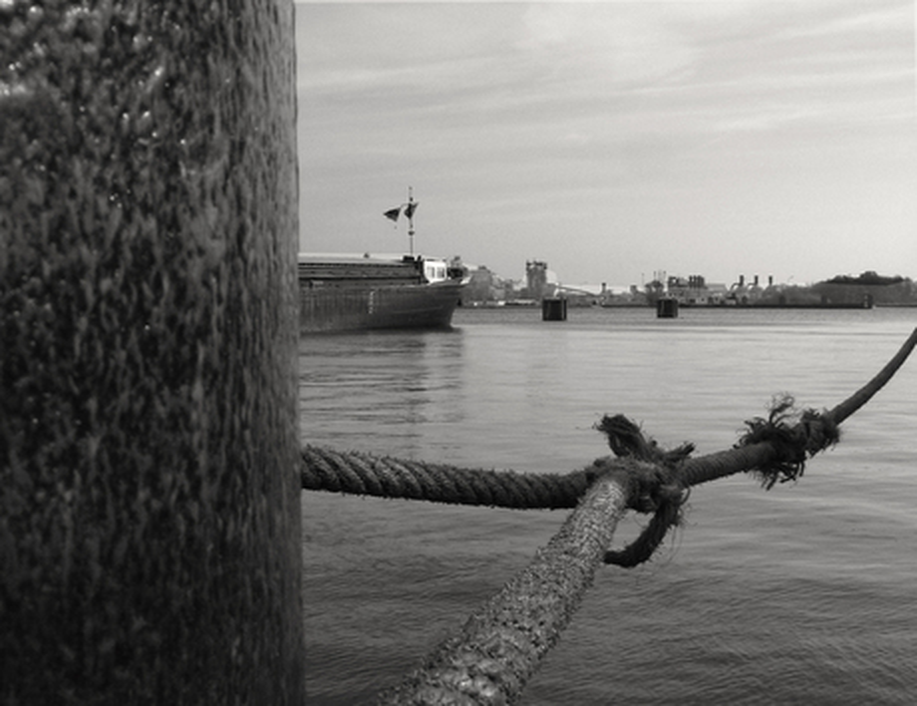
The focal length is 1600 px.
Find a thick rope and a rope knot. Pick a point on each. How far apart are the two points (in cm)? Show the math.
Thick rope: pixel (439, 479), depth ≈ 229.5 cm
Rope knot: pixel (646, 485), depth ≈ 242.9 cm
Offset in the image plane ≈ 31.4 cm
Depth offset = 242.9 - 229.5 = 13.4 cm
Straight-line distance = sqrt(offset in the image plane^2 + depth offset^2) = sqrt(31.4^2 + 13.4^2) = 34.1 cm
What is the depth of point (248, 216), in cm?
189.6
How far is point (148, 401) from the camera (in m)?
1.875
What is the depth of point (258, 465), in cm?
190.3
